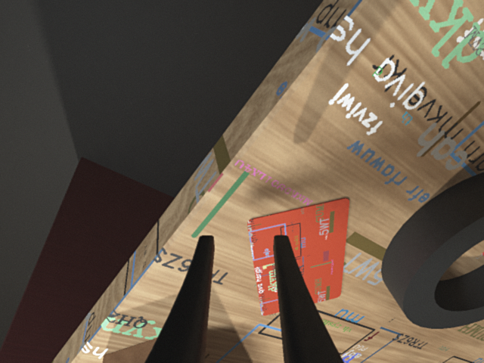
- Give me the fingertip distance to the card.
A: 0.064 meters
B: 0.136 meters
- A
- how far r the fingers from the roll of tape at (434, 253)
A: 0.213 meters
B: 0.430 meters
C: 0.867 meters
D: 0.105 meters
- D
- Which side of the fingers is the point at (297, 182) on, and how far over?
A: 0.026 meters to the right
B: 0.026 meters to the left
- A
